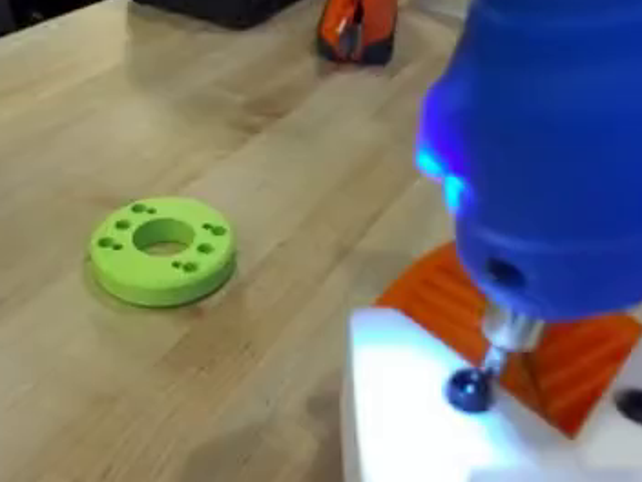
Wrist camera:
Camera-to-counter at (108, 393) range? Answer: 34.3 centimetres
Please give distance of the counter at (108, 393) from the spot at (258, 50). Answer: 46.0 centimetres
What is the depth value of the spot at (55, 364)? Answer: 35.5 centimetres
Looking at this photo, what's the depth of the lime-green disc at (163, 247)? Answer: 43.3 centimetres
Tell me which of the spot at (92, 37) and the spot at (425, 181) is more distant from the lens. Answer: the spot at (92, 37)
